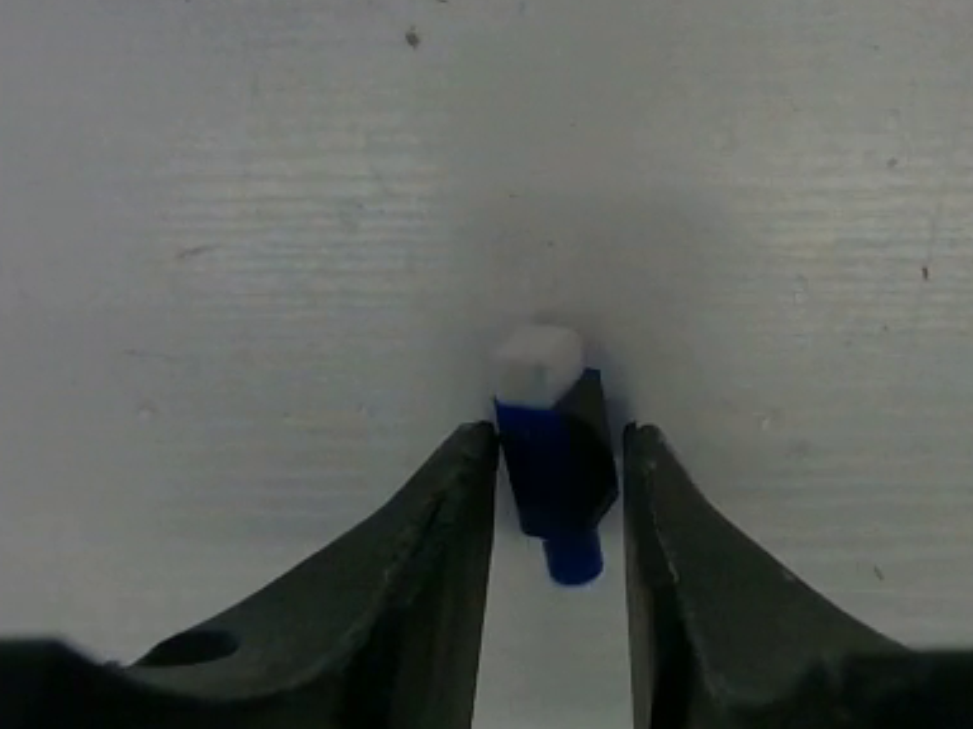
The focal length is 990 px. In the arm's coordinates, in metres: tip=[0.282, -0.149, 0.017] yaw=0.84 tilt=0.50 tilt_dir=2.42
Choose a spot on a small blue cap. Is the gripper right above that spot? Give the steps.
Small blue cap: pixel (573, 558)
Where the gripper would land: (571, 438)
Offset right in the image ~ 0.000 m
Offset up in the image ~ -0.018 m
Image right, in the arm's axes = (cos(yaw), sin(yaw)) = (cos(0.84), sin(0.84)) = (0.667, 0.745)
Image up, in the arm's axes = (-sin(yaw), cos(yaw)) = (-0.745, 0.667)
Move = offset right * image right + offset up * image up = 0.000 * (0.667, 0.745) + (-0.018) * (-0.745, 0.667) = (0.013, -0.012) m
Goal = tip + move = (0.282, -0.149) + (0.013, -0.012) = (0.295, -0.161) m
Length of the move = sqrt(0.013**2 + (-0.012)**2) = 0.018 m
Lined up (within 0.02 m)? 0.018 < 0.02, so yes
